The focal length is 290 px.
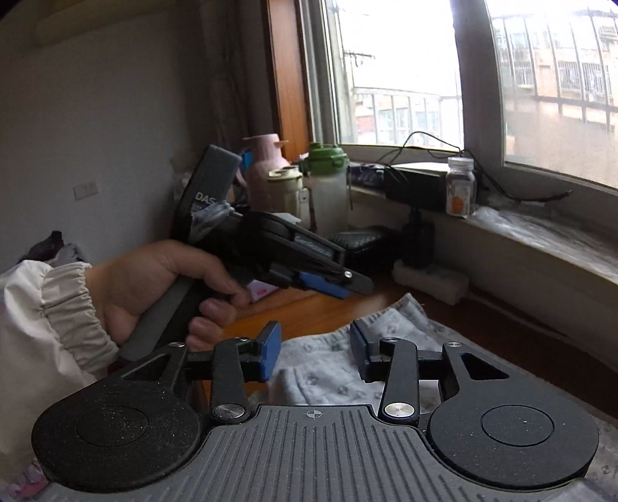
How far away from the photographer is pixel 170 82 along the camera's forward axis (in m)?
1.28

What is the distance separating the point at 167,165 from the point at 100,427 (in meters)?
1.74

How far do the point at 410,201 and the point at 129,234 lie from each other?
5.621 ft

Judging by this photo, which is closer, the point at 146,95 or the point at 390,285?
the point at 390,285

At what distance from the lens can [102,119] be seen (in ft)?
4.02

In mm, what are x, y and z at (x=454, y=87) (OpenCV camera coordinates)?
(251, -314, 399)

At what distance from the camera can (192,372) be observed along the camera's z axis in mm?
80

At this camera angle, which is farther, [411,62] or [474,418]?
[411,62]

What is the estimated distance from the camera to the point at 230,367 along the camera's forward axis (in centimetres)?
7.5

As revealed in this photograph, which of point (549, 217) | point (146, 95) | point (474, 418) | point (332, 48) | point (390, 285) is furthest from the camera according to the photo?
point (146, 95)

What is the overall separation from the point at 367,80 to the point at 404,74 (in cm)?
13.4

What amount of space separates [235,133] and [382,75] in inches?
32.87

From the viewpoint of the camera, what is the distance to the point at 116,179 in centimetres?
139.7

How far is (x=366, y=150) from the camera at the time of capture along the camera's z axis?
0.69 metres

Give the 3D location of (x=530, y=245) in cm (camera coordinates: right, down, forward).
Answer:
(24.5, -2.1, 26.0)

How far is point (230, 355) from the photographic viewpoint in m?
0.08

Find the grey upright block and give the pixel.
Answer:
(211, 181)

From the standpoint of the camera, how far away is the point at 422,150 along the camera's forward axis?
52.5 cm
